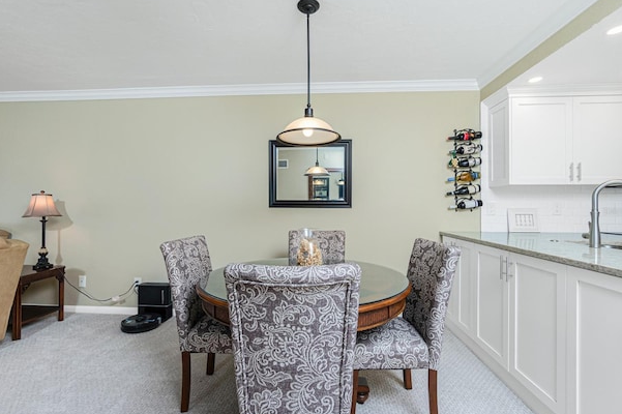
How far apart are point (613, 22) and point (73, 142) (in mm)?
4504

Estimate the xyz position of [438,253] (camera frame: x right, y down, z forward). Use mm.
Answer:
(676, 245, 1551)

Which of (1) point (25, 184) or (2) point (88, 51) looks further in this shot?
(1) point (25, 184)

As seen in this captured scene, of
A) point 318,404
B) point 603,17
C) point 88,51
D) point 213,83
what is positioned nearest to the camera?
point 318,404

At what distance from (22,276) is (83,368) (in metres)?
1.16

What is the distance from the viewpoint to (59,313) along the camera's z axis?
2888mm

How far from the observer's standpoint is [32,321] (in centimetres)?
272

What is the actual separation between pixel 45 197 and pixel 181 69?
1837mm

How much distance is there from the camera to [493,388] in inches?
72.2

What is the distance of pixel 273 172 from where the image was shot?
118 inches

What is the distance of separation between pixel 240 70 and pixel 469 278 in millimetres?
2665

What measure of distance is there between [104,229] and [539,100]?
14.3ft

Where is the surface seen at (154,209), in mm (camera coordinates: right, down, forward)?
(-1668, 29, 3096)

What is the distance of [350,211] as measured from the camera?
297cm

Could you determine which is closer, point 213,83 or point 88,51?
point 88,51

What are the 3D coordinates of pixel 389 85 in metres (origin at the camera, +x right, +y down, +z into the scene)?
(0.78, -1.21, 2.93)

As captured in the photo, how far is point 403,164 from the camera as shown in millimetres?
2962

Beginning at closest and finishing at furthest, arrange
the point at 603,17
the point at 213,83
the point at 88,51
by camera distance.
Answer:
1. the point at 603,17
2. the point at 88,51
3. the point at 213,83

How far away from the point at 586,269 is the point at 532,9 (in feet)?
5.32

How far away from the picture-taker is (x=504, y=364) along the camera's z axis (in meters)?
1.87

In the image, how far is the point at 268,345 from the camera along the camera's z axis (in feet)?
3.30

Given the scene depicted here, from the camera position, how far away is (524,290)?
172cm
